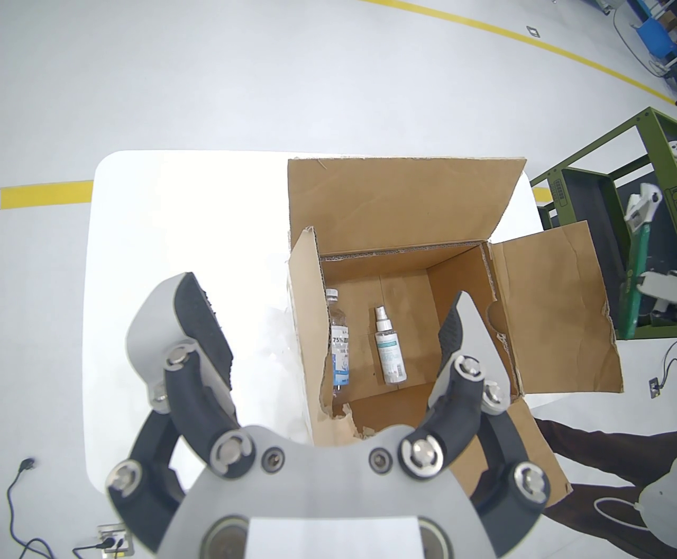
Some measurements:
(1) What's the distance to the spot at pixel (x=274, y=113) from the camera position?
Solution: 125.9 centimeters.
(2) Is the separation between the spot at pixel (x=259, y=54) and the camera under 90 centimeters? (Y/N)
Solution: N.
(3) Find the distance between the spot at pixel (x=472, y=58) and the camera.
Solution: 168.8 centimeters.
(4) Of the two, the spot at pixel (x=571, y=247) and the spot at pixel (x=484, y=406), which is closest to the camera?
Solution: The spot at pixel (x=484, y=406).
